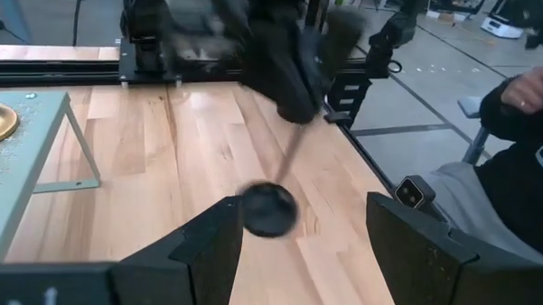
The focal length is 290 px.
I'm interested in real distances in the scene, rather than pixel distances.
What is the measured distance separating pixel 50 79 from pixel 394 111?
7.670ft

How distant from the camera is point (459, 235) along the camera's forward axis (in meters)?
0.069

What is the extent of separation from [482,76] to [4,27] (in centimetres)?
463.8

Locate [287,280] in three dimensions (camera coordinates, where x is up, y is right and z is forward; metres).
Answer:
(-0.157, 0.020, 0.355)

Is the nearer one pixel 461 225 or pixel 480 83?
pixel 461 225

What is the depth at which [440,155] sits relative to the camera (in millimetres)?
2030

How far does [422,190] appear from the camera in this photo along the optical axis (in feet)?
1.425

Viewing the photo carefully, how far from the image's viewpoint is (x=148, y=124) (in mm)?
534

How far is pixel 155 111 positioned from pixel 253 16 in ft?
1.320

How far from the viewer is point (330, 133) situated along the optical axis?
600 millimetres

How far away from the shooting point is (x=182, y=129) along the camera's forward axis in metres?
0.540

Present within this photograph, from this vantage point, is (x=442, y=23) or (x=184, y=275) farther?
(x=442, y=23)

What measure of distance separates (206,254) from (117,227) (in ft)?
1.201

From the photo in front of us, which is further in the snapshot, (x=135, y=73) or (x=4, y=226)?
(x=135, y=73)

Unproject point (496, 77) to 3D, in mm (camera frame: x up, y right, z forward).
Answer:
(891, 2653, 3344)

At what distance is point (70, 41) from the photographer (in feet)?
8.020

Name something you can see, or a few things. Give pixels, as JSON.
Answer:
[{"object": "seated person", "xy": [531, 145]}]

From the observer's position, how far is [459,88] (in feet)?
9.541
